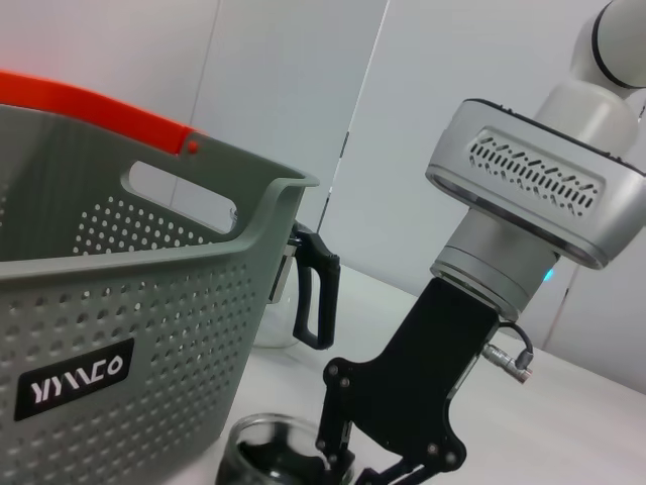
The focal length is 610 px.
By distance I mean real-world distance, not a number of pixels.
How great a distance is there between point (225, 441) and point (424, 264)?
0.573 m

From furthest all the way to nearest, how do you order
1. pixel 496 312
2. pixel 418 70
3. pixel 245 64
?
1. pixel 418 70
2. pixel 245 64
3. pixel 496 312

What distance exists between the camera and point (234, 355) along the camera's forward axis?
0.387m

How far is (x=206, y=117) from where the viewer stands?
681 mm

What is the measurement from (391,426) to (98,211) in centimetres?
29.5

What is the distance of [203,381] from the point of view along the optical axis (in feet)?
1.181

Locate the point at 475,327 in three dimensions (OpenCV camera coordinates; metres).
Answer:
(0.084, 0.043, 0.324)

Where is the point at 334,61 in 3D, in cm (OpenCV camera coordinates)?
(2.6, -26.5, 88.0)

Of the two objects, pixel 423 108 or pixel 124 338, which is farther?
pixel 423 108

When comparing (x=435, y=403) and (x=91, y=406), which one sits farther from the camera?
(x=435, y=403)

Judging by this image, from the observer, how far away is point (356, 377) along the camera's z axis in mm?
349

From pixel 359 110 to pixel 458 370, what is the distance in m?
0.706

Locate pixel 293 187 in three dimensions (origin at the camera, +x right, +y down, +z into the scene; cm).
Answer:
(-1.3, -3.4, 35.6)

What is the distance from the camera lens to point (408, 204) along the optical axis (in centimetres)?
95.1

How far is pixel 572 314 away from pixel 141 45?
0.655 metres

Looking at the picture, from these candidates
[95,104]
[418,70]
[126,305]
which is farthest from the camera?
[418,70]

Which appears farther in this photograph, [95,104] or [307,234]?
[307,234]

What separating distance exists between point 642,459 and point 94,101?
0.611 meters

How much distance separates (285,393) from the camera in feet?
1.729

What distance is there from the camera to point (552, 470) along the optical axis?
0.539 metres

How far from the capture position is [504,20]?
86.7cm

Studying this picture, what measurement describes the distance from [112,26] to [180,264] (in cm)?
33.1

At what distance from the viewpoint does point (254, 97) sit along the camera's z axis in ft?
2.453
